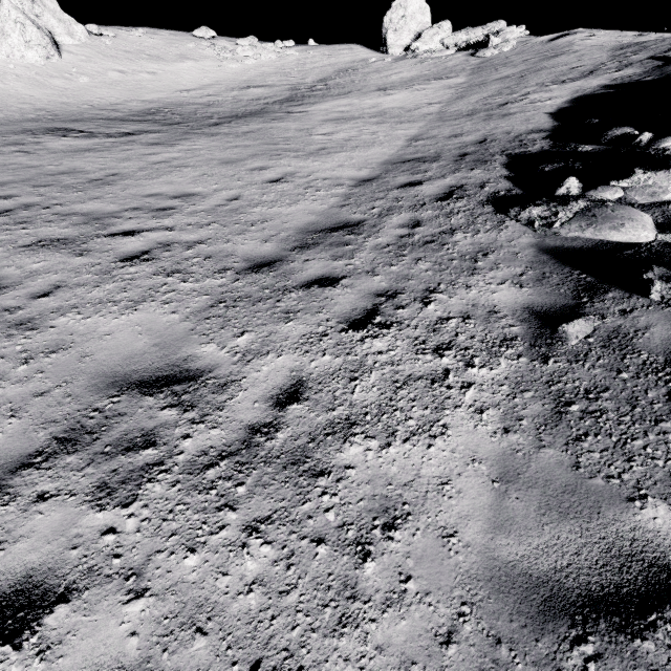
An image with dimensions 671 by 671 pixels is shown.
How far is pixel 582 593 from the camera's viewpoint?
7.04ft

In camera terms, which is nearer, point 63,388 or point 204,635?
point 204,635

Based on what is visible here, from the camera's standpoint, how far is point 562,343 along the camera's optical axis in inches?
142

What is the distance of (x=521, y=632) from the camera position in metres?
2.03

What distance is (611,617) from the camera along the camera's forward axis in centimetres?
205

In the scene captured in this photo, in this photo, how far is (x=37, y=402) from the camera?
3346mm

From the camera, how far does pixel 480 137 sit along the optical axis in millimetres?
9570

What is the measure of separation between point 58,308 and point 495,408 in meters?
5.51

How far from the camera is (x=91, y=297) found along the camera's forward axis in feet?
15.5

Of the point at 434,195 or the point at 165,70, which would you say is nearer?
the point at 434,195

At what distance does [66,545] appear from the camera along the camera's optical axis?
7.85 ft

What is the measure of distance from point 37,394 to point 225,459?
2.20 meters

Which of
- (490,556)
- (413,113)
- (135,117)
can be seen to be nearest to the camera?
(490,556)

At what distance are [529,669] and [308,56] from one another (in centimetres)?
3139

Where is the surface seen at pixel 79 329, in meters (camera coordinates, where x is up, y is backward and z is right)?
(0.07, -4.19, -3.20)

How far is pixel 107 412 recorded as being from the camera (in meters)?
3.26

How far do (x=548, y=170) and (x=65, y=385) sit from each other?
28.2 ft

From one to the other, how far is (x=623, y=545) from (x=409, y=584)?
146 cm

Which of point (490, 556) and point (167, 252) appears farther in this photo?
point (167, 252)

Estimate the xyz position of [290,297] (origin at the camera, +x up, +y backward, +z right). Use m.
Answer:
(0.52, -4.56, -0.61)

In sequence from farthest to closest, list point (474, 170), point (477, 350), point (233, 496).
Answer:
point (474, 170) > point (477, 350) > point (233, 496)

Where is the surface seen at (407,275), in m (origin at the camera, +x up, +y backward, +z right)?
(0.86, -4.79, 1.03)

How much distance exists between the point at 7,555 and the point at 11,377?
2.01m
